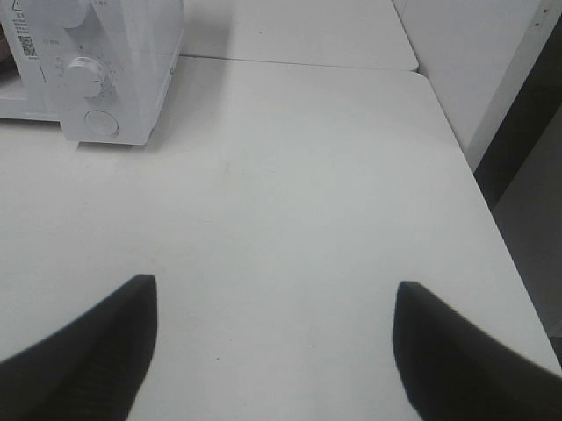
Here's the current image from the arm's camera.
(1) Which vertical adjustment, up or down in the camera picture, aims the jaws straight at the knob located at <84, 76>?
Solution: up
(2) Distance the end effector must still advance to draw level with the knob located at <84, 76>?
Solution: 35.3 centimeters
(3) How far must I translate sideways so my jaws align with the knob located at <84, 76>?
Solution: left 18.7 centimeters
